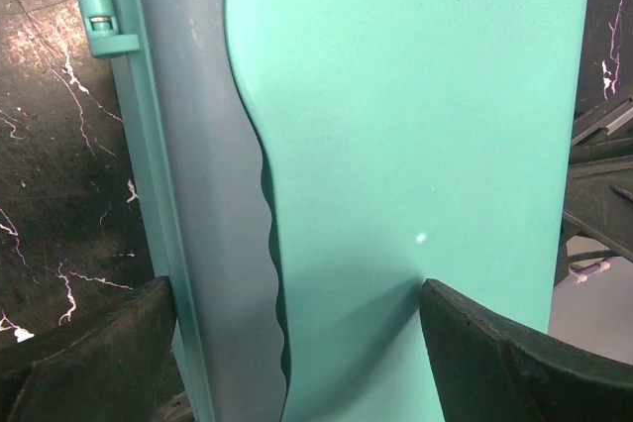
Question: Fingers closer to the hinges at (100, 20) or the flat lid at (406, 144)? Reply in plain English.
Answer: The flat lid is the nearer one.

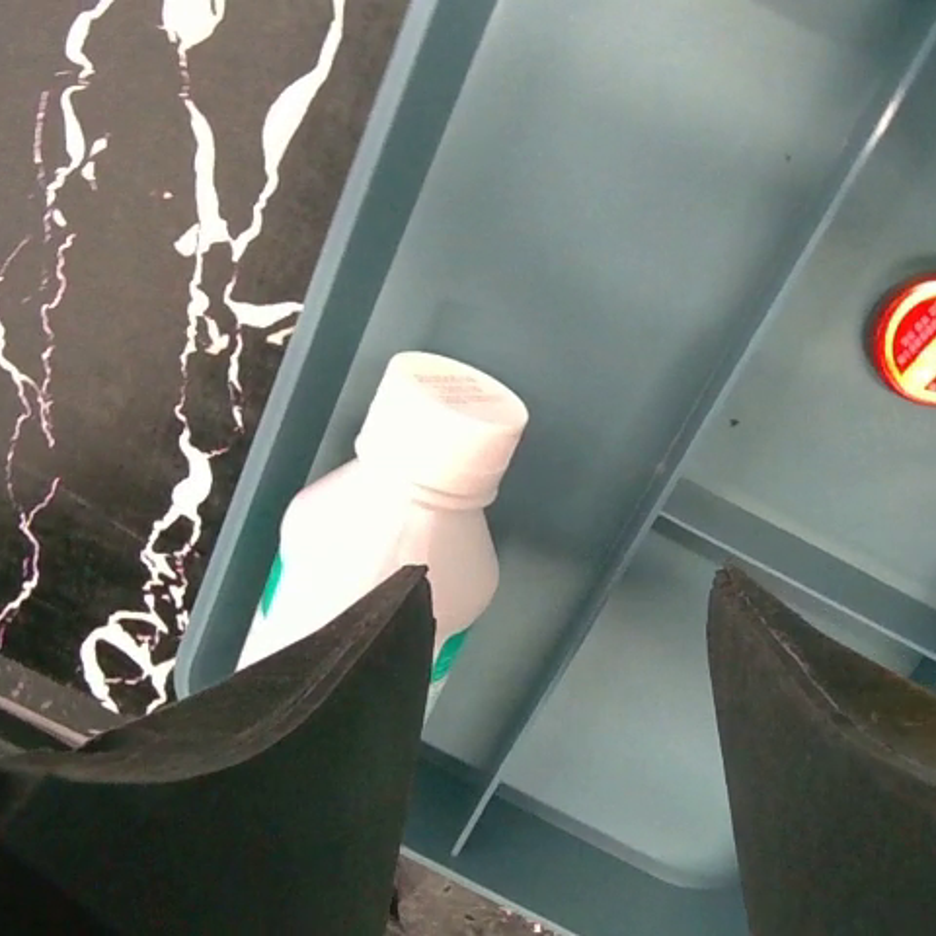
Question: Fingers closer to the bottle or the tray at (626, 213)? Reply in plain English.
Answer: The bottle is the nearer one.

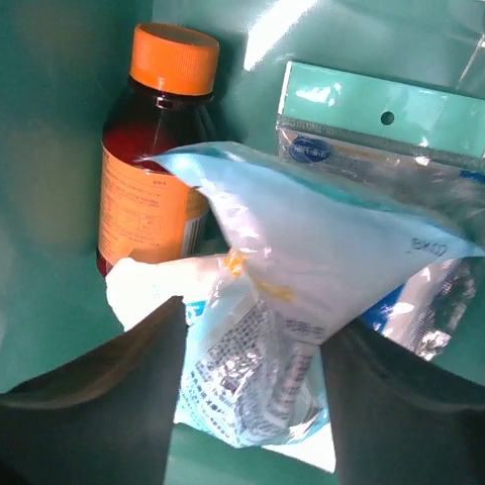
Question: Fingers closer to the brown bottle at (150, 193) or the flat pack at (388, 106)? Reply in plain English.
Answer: The brown bottle is the nearer one.

